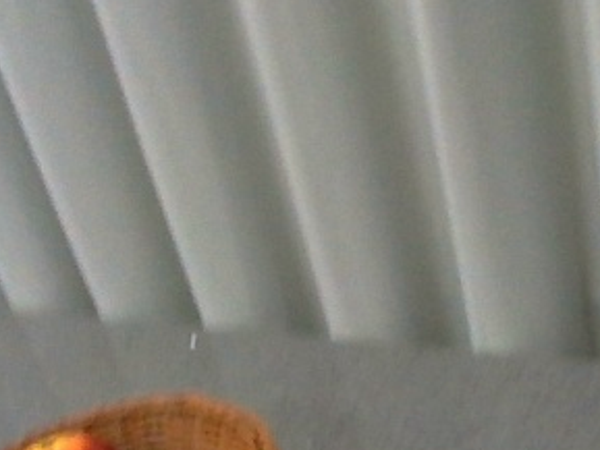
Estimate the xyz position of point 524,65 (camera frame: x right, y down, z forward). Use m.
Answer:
(0.153, -0.109, 0.558)

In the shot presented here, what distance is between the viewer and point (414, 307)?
0.70 meters

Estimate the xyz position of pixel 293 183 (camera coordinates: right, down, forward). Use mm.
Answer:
(-3, -33, 685)

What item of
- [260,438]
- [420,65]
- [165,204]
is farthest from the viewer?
[165,204]

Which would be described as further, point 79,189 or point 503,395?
point 79,189

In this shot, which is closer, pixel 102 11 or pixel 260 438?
pixel 260 438

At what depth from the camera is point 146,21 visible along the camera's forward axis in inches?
26.85

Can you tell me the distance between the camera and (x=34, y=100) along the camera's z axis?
0.78 m

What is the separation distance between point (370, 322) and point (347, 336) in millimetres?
30

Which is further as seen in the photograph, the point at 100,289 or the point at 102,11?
the point at 100,289

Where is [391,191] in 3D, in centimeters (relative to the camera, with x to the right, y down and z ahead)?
(7.4, -2.6, 66.4)

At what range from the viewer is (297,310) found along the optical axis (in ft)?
2.58

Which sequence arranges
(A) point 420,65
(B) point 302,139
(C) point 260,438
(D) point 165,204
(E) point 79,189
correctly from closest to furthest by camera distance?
1. (C) point 260,438
2. (A) point 420,65
3. (B) point 302,139
4. (D) point 165,204
5. (E) point 79,189

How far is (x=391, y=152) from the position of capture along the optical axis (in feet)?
2.14

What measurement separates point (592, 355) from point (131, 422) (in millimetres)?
352

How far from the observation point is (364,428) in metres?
0.61

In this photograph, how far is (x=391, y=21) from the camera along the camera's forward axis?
1.973 feet

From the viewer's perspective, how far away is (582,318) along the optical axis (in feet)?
2.05

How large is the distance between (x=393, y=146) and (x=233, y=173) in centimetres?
15.1

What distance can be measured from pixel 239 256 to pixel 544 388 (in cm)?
30.7

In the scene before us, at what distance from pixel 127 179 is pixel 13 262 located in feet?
0.72

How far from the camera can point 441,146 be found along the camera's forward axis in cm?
58.0

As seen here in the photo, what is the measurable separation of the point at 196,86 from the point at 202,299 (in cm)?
21.1
